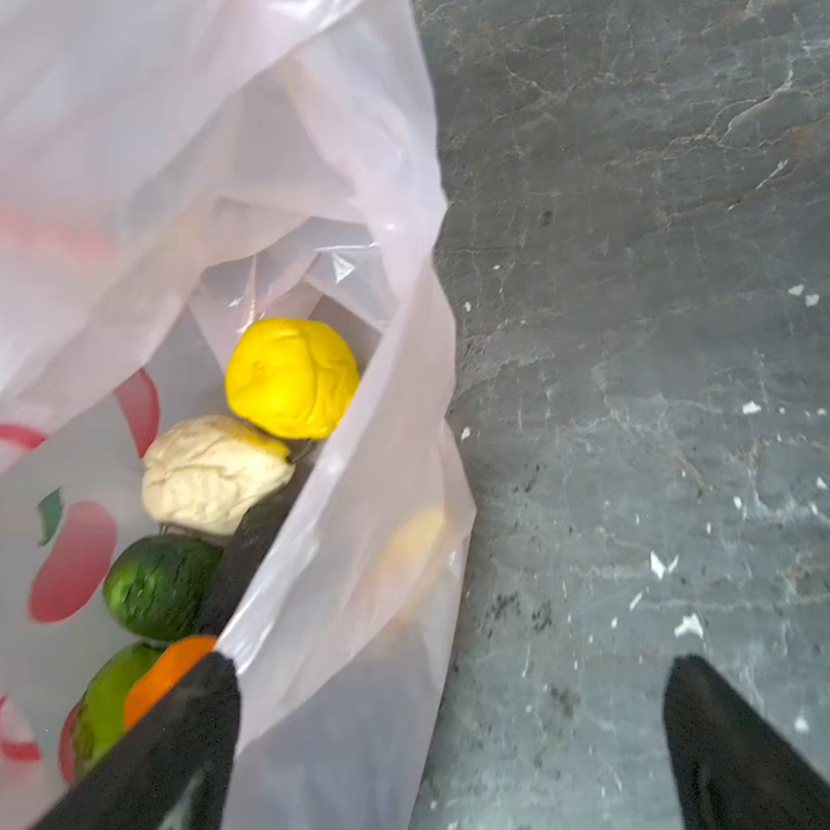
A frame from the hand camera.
1. What's the approach-axis offset to the yellow fruit at (289, 374) from the fingertips? No need to be exact. Use a full sentence.
Along the gripper's pointing direction, the yellow fruit at (289, 374) lies ahead of the fingertips by 21cm.
2. left or right of the jaws: the yellow fruit at (289, 374)
Use a full sentence.
With respect to the fingers, the yellow fruit at (289, 374) is located on the left.
